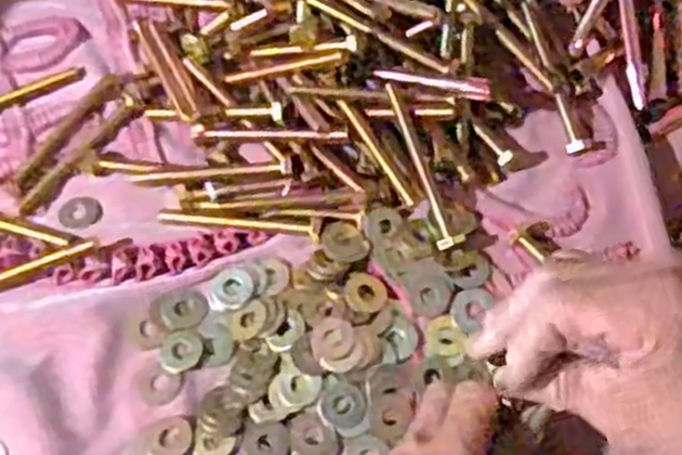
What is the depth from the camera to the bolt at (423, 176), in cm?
52.0
